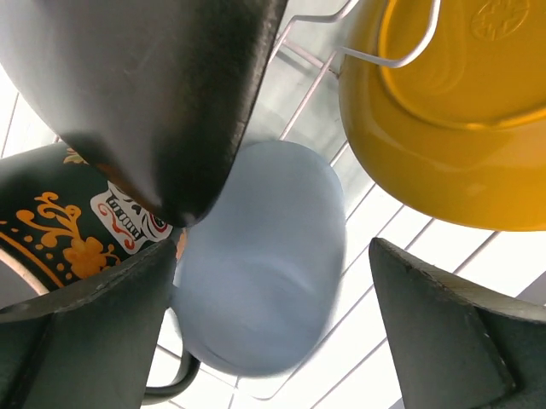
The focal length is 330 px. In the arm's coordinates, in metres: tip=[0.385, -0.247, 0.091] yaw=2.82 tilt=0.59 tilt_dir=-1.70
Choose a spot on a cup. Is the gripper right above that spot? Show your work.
Cup: at (258, 270)
Going straight down, the gripper lands at: (271, 246)
Offset right in the image ≈ 0.002 m
Offset up in the image ≈ 0.010 m (as if seen from straight overhead; perspective puts the point's pixel below the landing spot)
Image right, in the arm's axes = (cos(yaw), sin(yaw)) = (cos(2.82), sin(2.82)) = (-0.949, 0.316)
Image up, in the arm's axes = (-sin(yaw), cos(yaw)) = (-0.316, -0.949)
Move = offset right · image right + offset up · image up = 0.002 · (-0.949, 0.316) + 0.010 · (-0.316, -0.949) = (-0.005, -0.009) m
Goal = tip + move = (0.385, -0.247) + (-0.005, -0.009) = (0.380, -0.256) m
Length of the move = √((-0.005)² + (-0.009)²) = 0.010 m
Lined up (within 0.02 m)? 0.010 < 0.02, so yes
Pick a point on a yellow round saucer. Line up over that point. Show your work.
Yellow round saucer: at (446, 128)
Going straight down, the gripper lands at: (271, 246)
Offset right in the image ≈ 0.063 m
Offset up in the image ≈ 0.052 m
Image right, in the arm's axes = (cos(yaw), sin(yaw)) = (cos(2.82), sin(2.82)) = (-0.949, 0.316)
Image up, in the arm's axes = (-sin(yaw), cos(yaw)) = (-0.316, -0.949)
Move = offset right · image right + offset up · image up = 0.063 · (-0.949, 0.316) + 0.052 · (-0.316, -0.949) = (-0.076, -0.029) m
Goal = tip + move = (0.385, -0.247) + (-0.076, -0.029) = (0.309, -0.276) m
Length of the move = √((-0.076)² + (-0.029)²) = 0.081 m
Lined up before the move (within 0.02 m)? 0.081 ≥ 0.02, so no
